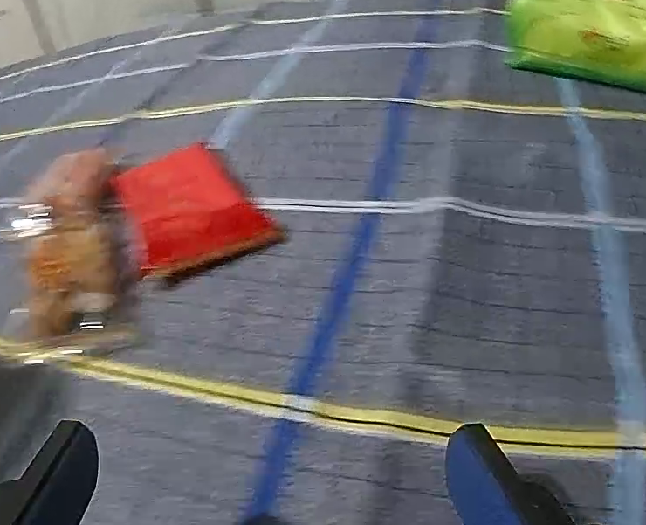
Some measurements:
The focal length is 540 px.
From this vantage point, how far off is the surface at (x=276, y=31) in metres? Number only. 0.486
The surface at (x=444, y=87) — depth in metres? Number only. 0.325
Which sits in front relative to the camera, the surface at (x=5, y=272) or the surface at (x=541, y=405)? surface at (x=541, y=405)
What is the distance between the camera and the surface at (x=41, y=191) in metres? Number only. 0.263
the surface at (x=92, y=210) further than 0.61 meters from cam No.
How far away from the viewer does the surface at (x=202, y=445) sit in metres? Number only. 0.157
